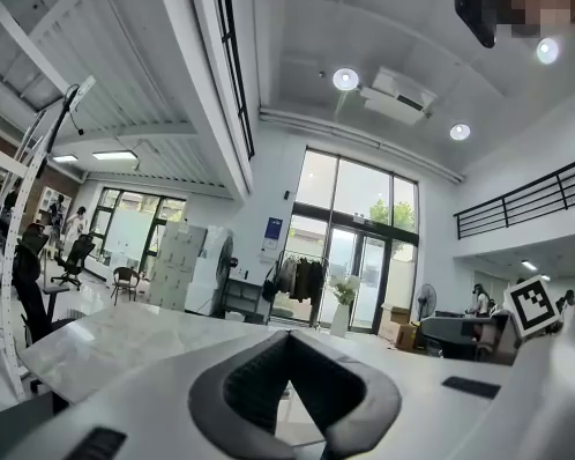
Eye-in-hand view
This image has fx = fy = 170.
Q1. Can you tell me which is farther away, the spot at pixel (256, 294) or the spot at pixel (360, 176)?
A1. spot at pixel (360, 176)

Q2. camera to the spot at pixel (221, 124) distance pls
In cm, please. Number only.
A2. 189

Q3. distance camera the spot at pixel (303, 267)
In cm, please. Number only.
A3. 333

